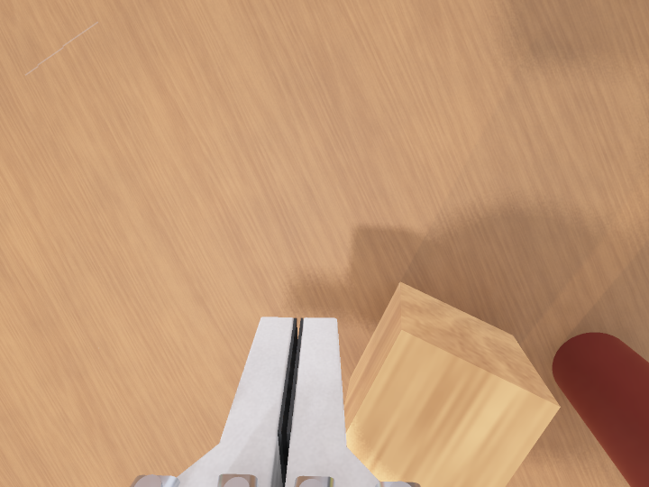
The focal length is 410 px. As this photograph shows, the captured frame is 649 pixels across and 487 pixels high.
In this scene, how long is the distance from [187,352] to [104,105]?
0.126 meters

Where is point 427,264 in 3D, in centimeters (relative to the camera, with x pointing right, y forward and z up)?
(4.6, 18.1, -0.9)

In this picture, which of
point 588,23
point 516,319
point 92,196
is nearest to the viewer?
point 588,23

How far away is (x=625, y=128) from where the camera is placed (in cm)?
15.7

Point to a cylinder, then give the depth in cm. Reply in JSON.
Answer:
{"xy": [609, 398], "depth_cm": 13.7}

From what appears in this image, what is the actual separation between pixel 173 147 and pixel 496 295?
16.0 cm

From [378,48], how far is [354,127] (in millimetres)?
32

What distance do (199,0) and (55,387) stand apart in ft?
0.710

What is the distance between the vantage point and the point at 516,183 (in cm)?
16.8

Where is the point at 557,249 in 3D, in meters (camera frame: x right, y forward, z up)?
(0.097, 0.170, -0.002)

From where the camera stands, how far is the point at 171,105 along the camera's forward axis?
18.6 centimetres

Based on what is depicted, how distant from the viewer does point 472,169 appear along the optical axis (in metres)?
0.170

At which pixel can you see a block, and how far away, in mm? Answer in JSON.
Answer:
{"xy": [443, 398], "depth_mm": 134}

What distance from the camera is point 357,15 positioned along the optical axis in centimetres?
16.6

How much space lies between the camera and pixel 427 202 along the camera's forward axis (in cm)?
17.5

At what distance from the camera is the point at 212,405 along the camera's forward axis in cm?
21.4

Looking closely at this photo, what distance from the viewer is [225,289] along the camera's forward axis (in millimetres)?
200

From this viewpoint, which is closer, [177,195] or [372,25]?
[372,25]

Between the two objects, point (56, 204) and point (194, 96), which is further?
point (56, 204)
